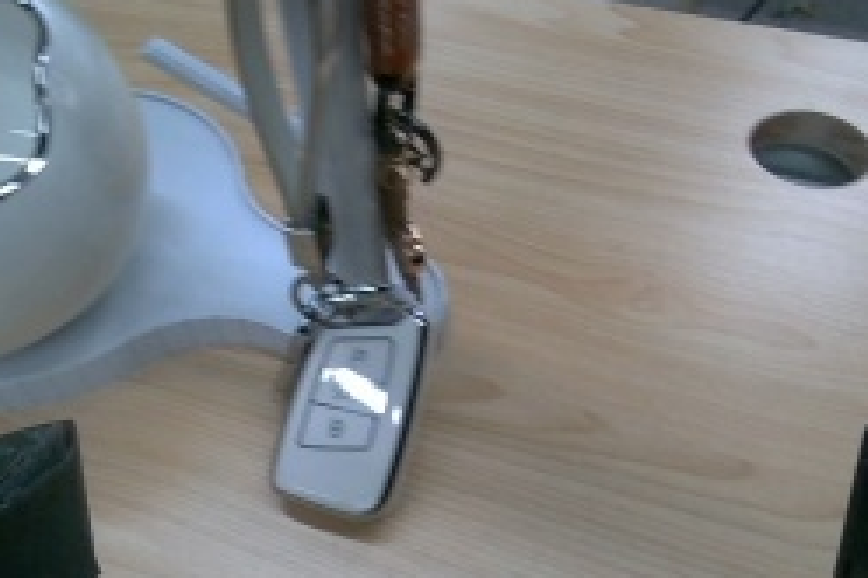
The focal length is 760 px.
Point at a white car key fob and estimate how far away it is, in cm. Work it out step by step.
Position in the image: (362, 373)
Edge pixels: (328, 508), (374, 324)
Size in the image = √((374 - 328)² + (508 - 324)²) = 190 px
True size ≈ 5.7 cm
Distance from the camera = focal length × true size / size in the image = 760 × 5.7 / 190 = 22.8 cm
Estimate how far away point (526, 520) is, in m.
0.236
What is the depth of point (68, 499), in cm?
8.0
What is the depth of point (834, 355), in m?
0.261
